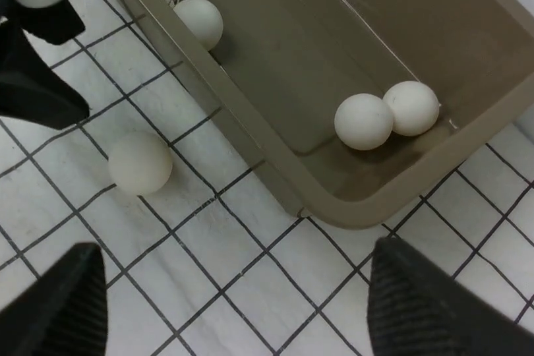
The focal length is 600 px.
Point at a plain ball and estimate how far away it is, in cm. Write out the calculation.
Pixel: (363, 120)
Edges: (343, 101), (384, 142)
Size in pixels = √((384 - 343)² + (142 - 101)²) = 58 px
Real size ≈ 4.0 cm
Depth = focal length · real size / size in pixels = 600 · 4.0 / 58 = 41.4 cm
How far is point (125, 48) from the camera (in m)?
0.436
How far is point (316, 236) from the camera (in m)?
0.397
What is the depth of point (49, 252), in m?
0.357
